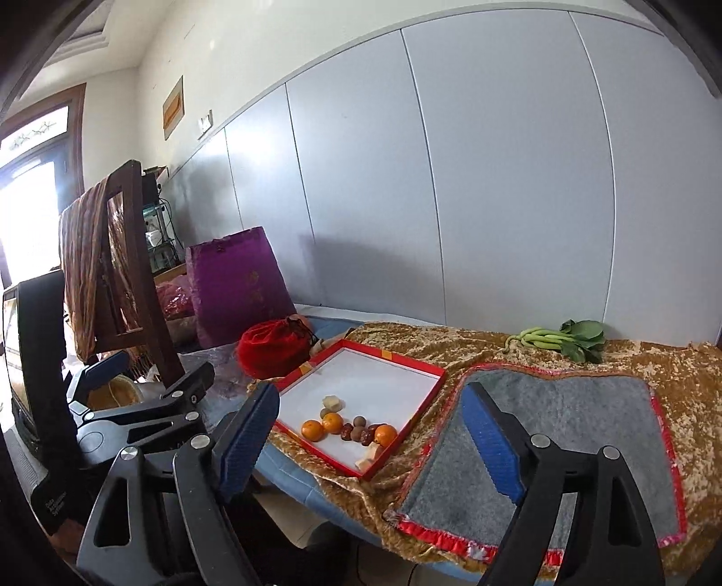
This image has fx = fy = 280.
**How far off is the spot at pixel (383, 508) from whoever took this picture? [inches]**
11.1 inches

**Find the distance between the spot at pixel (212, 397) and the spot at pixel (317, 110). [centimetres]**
76.8 centimetres

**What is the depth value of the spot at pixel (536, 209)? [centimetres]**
45.1 centimetres

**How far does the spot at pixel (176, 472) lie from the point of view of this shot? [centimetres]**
5.8 centimetres

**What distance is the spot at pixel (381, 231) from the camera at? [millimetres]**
676 millimetres

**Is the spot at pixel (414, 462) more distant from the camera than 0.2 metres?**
yes

